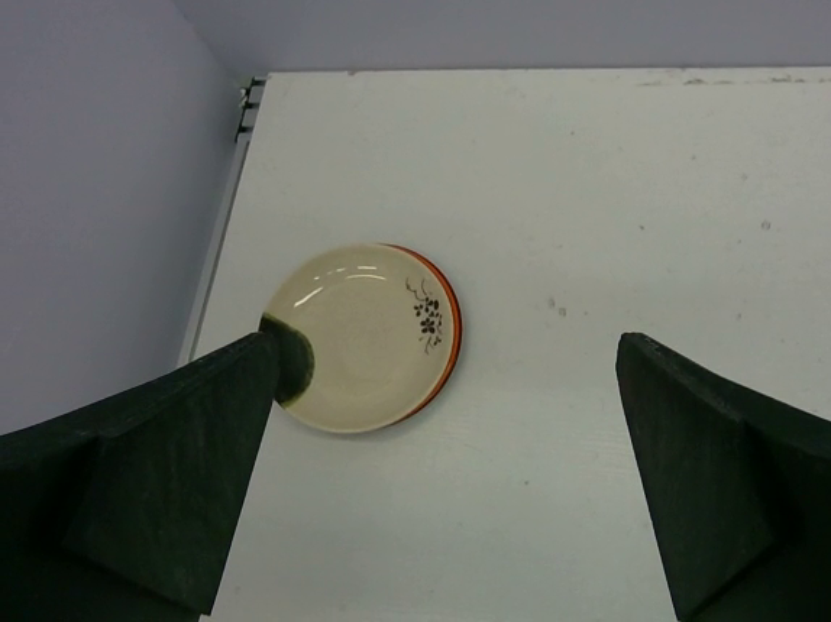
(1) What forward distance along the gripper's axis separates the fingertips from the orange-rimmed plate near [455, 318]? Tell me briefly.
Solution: 17.1 centimetres along the approach axis.
